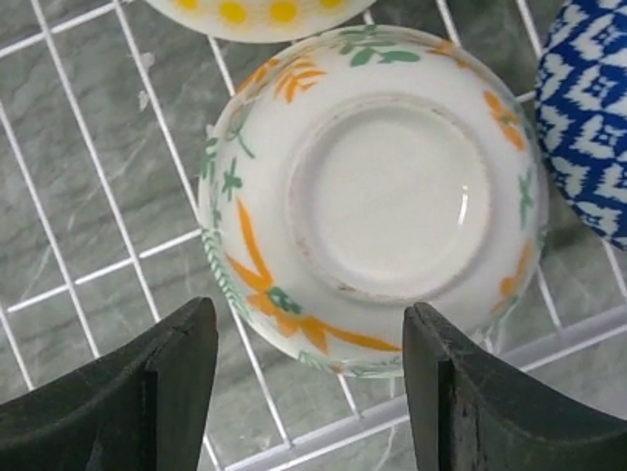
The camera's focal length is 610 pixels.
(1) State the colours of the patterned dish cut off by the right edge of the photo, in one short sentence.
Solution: The dish at the right edge is blue and white.
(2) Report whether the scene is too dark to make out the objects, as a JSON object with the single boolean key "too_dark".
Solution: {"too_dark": false}
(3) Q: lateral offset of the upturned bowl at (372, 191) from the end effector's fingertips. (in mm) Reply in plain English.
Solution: It comes to 14 mm right.
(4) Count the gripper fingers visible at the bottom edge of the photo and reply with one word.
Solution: Two
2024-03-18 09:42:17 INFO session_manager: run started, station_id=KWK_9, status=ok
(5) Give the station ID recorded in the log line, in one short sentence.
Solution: The station ID is KWK_9.
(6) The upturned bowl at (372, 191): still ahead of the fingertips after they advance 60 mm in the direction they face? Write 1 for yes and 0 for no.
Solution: 0
